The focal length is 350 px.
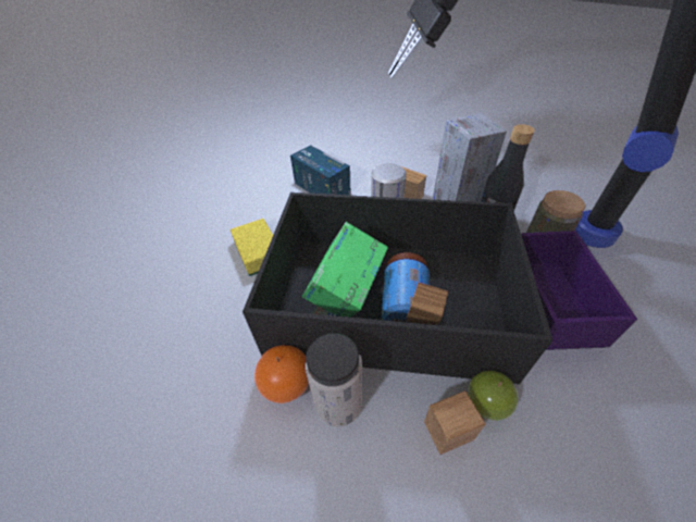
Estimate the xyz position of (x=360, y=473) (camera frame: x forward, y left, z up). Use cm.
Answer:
(43.1, -1.5, -26.0)

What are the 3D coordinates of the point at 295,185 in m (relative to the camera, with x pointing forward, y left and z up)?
(0.851, 0.127, 0.182)

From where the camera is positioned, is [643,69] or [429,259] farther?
[643,69]

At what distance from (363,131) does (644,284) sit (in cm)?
75.3

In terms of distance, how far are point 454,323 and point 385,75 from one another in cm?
109.0

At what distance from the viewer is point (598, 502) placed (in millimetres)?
403

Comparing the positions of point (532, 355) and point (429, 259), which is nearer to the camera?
point (532, 355)

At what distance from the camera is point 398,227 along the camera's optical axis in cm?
65.0

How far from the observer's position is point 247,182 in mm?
867

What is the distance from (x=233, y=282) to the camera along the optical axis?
64.8cm

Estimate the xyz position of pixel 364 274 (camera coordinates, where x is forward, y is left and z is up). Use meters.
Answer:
(0.522, -0.025, -0.020)

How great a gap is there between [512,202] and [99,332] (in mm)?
724

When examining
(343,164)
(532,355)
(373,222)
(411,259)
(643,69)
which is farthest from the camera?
(643,69)

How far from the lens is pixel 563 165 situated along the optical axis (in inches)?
34.29

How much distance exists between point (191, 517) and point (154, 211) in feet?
2.039

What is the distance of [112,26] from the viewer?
6.346 ft

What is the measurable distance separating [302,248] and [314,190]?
0.563 ft

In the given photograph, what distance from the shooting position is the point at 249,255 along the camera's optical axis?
2.109 feet

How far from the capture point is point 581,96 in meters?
1.139

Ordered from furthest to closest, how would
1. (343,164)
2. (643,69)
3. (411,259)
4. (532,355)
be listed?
(643,69)
(343,164)
(411,259)
(532,355)

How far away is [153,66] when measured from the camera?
1.464 meters

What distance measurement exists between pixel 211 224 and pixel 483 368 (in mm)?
599

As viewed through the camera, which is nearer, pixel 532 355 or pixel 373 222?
pixel 532 355
